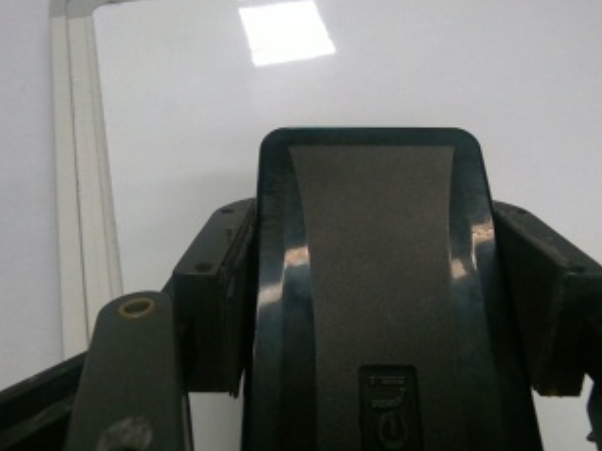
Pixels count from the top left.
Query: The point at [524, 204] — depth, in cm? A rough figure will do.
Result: It's roughly 16 centimeters from the lens.
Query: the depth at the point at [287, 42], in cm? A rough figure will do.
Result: Roughly 20 centimeters from the viewpoint.
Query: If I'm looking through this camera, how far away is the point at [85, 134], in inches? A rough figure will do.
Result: 6 inches, roughly.
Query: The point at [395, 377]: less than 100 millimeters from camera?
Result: Yes.
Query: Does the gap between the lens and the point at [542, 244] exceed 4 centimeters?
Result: Yes.
